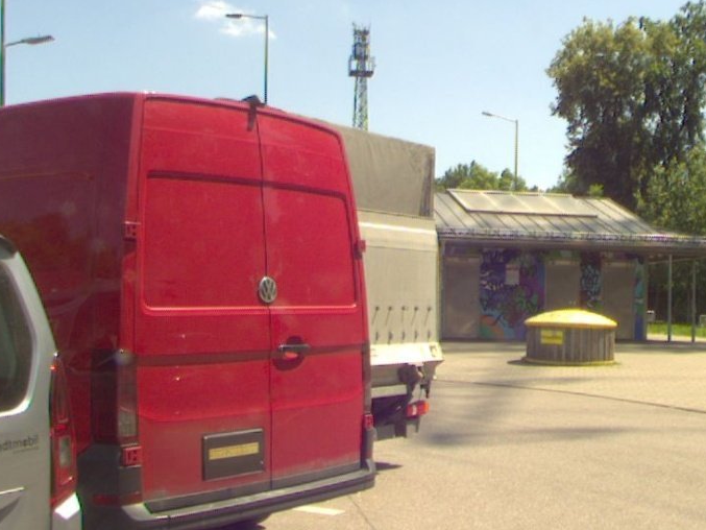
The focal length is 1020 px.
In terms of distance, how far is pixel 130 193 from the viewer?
506 centimetres

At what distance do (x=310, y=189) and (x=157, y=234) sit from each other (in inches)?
43.8

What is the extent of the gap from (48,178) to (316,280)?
1.52m

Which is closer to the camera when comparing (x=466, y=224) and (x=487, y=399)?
(x=487, y=399)

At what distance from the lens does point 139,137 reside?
201 inches

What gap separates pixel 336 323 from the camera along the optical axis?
602cm

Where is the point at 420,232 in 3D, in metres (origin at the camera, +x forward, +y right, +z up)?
(9.39, 0.63, 0.29)

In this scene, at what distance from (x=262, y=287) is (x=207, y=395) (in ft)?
2.16

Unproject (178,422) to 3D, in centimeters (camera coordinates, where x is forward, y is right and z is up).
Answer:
(512, -85, -74)

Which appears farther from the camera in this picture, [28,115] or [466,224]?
[466,224]

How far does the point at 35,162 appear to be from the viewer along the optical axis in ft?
18.1

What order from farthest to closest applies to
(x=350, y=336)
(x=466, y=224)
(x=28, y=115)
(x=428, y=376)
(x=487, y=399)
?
(x=466, y=224)
(x=487, y=399)
(x=428, y=376)
(x=350, y=336)
(x=28, y=115)

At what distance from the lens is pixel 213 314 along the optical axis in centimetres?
531

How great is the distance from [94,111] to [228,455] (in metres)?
1.80

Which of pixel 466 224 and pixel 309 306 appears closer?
pixel 309 306

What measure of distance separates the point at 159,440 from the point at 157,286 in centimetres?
72

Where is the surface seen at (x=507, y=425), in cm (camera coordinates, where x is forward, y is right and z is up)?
(1248, 191, -190)

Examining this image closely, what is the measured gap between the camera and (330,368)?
595 centimetres

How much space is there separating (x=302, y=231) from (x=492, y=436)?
6312mm

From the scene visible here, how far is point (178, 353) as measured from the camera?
16.8 ft

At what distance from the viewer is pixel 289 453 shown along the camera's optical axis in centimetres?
564

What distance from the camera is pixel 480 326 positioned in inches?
1149

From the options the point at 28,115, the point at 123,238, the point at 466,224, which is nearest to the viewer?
the point at 123,238
